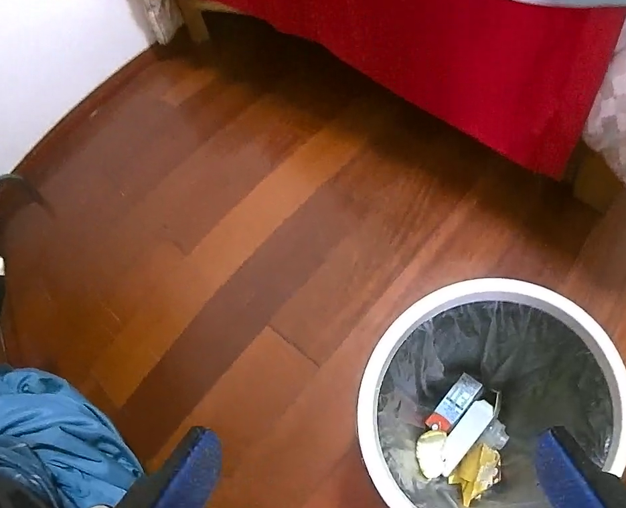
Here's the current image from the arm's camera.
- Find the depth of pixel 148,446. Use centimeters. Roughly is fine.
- Roughly 62 cm.
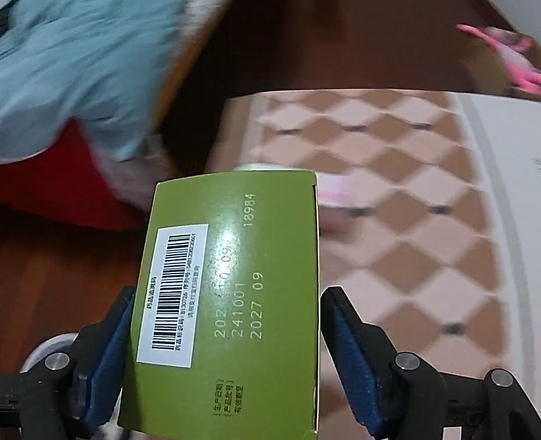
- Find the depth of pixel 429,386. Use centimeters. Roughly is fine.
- Roughly 7 cm.
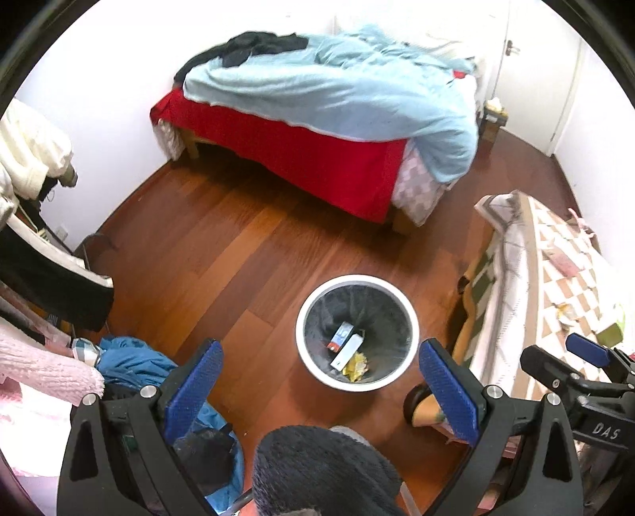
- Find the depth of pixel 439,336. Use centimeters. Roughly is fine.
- Roughly 72 cm.
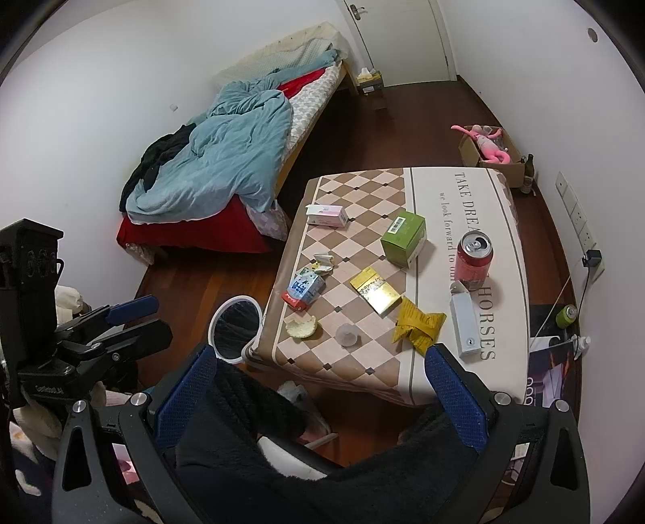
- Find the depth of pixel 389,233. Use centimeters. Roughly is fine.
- Roughly 46 cm.
